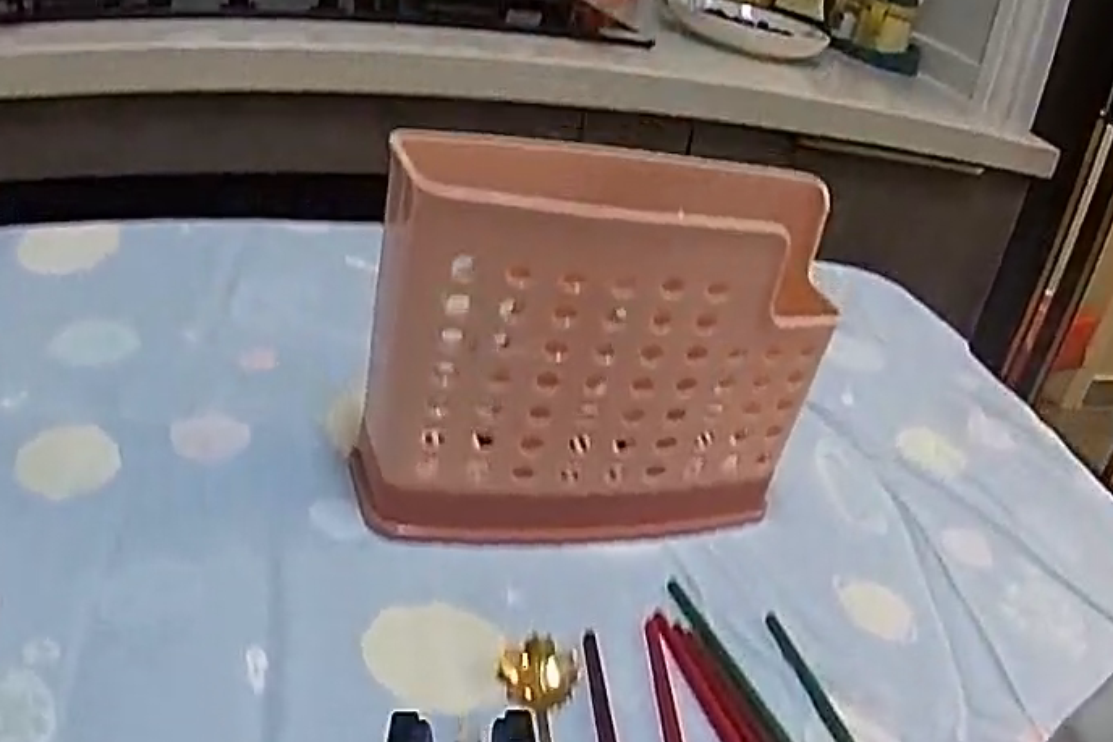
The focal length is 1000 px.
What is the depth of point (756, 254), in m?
0.34
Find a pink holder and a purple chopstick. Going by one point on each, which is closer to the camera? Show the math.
Pink holder: pixel (594, 362), depth ≈ 35.5 cm
Purple chopstick: pixel (607, 741), depth ≈ 32.2 cm
Depths: 32.2 < 35.5
Closer: purple chopstick
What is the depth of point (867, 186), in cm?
101.4
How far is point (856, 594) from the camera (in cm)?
40.5
